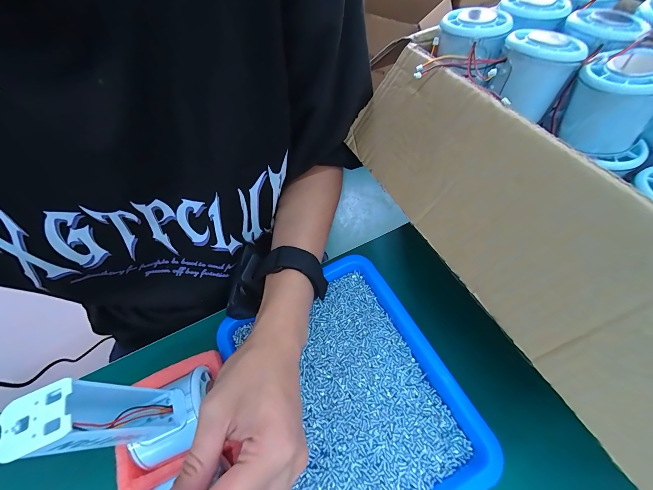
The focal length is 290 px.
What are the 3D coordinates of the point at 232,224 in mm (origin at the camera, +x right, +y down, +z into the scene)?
(-88, -19, 272)

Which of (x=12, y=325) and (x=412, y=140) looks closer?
(x=412, y=140)

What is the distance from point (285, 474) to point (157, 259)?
9.24 inches

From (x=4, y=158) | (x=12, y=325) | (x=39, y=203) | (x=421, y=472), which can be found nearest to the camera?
(x=4, y=158)

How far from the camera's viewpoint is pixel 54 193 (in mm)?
206

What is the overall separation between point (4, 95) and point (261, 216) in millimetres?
181

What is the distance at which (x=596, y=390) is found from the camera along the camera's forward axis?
16.6 cm

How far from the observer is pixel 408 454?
0.781 feet

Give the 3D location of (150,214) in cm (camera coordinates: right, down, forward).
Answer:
(-15.4, -2.7, 25.5)

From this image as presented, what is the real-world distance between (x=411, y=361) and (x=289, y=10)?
0.933 ft

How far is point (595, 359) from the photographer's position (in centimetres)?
16.7

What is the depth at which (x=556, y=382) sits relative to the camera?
0.577ft

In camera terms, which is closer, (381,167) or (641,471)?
(641,471)

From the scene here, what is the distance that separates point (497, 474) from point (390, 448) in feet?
0.252

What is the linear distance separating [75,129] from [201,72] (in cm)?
8.4

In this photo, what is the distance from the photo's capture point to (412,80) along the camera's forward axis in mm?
255

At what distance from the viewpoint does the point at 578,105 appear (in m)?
0.242

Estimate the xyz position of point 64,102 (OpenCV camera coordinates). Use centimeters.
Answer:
(-14.7, -8.0, 16.5)

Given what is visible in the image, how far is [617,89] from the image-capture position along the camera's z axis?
19.8cm

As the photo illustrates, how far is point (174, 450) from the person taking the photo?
21.5cm

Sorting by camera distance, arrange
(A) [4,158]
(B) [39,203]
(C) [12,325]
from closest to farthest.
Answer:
(A) [4,158]
(B) [39,203]
(C) [12,325]

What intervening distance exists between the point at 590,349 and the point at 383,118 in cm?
22.9

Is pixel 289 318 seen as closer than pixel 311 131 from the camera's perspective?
Yes
